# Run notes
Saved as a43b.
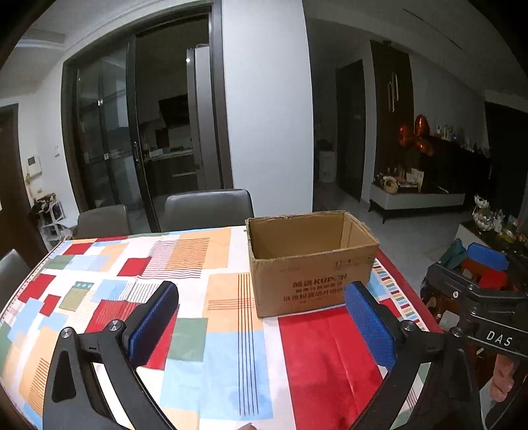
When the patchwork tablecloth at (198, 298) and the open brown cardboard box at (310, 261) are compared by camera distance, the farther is the patchwork tablecloth.
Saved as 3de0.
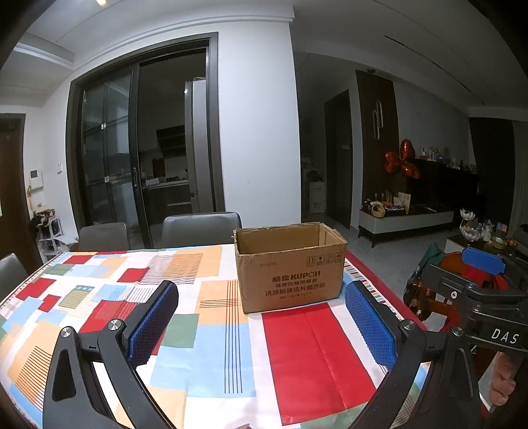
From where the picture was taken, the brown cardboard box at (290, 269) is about 39.7 centimetres away.
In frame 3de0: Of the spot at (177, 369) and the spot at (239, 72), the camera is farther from the spot at (239, 72).
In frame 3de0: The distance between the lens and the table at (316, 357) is 29.6 centimetres.
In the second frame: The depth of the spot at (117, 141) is 133.1 centimetres.
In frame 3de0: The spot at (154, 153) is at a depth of 337.0 centimetres.
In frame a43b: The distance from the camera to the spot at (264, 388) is 24.4 centimetres.
